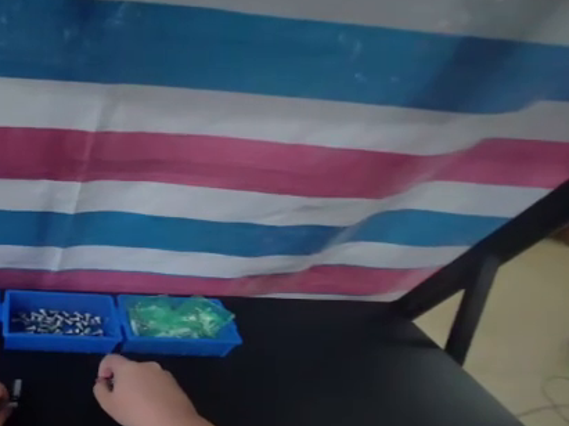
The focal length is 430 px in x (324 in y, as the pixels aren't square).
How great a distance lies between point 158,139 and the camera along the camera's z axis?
0.473 meters

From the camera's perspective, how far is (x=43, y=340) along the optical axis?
0.450 m

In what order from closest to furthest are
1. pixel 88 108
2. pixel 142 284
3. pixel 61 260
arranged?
pixel 88 108, pixel 61 260, pixel 142 284

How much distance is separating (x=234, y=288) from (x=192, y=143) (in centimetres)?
35.4

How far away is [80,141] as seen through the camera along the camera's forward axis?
424 millimetres

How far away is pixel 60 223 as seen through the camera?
0.493m

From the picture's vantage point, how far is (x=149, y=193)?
1.677 feet

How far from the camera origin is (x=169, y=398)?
15.93 inches

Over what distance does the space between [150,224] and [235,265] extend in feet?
0.592

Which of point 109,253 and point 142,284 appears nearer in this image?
point 109,253

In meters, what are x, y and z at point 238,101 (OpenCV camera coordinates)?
(-0.042, -0.140, 0.483)

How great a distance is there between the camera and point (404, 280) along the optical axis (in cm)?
91.6

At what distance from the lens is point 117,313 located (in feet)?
1.711

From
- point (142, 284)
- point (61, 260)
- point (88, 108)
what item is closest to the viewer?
point (88, 108)

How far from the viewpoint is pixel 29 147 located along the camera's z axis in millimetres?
400

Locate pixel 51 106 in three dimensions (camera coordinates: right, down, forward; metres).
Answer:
(-0.192, -0.138, 0.385)

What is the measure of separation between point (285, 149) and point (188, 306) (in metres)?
0.262

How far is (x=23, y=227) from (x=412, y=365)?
67.4 centimetres

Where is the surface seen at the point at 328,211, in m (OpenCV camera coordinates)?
(0.049, -0.001, 0.649)

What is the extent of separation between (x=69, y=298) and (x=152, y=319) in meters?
0.117

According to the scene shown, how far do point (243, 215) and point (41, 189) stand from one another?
24.8cm
